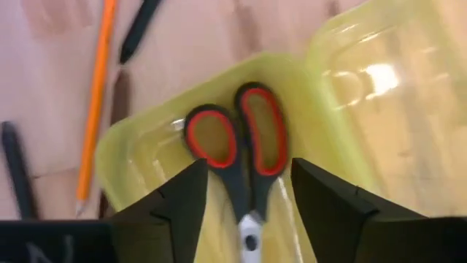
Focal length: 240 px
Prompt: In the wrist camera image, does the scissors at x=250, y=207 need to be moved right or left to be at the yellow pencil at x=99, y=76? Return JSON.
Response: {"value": "left"}

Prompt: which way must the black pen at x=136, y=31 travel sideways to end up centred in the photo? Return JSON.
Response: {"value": "right"}

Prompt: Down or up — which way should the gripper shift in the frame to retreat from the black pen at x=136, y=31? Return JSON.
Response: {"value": "down"}

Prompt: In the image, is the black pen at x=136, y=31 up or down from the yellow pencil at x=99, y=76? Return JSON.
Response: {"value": "up"}

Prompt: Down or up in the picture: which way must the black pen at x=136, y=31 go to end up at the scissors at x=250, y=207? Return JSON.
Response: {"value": "down"}

